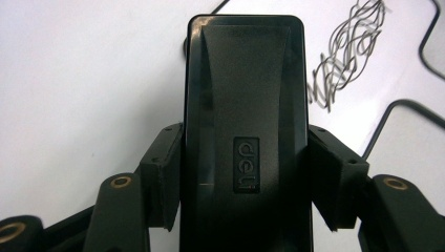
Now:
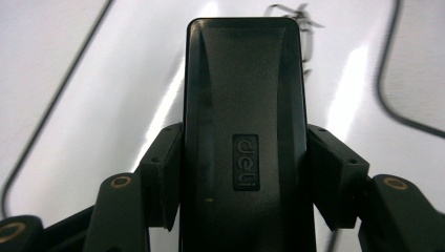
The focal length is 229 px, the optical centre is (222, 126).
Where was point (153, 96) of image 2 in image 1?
hidden
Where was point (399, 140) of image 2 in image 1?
[429, 82]
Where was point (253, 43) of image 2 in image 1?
moved
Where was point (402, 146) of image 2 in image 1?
[430, 86]
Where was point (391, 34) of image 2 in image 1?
[431, 30]
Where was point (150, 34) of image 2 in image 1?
out of view
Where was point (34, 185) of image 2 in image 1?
hidden
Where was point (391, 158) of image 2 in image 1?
[423, 90]
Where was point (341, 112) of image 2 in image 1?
[396, 59]
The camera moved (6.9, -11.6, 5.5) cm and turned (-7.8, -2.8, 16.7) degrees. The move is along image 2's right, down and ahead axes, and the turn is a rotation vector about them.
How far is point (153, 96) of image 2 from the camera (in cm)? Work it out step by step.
Match in image 1: hidden, so can't triangulate
Estimated depth ≈ 12.6 cm
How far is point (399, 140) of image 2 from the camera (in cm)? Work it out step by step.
Match in image 1: (429, 82)
Lens distortion: small
With the camera's turn undone = (429, 82) rotated by (7.8, 2.8, -16.7) degrees = (434, -21)
Shift in y = -21 − 140 = -161 px
Pixels from centre = -21 − 126 = -147 px
Depth = (focal length × move down − pixels from centre × move ahead) ÷ shift = (229 × (-11.6) − (-147) × 5.5) ÷ (-161) = (-2656.4 − (-808.5)) ÷ (-161) = -1847.9 ÷ (-161) = 11.5 cm
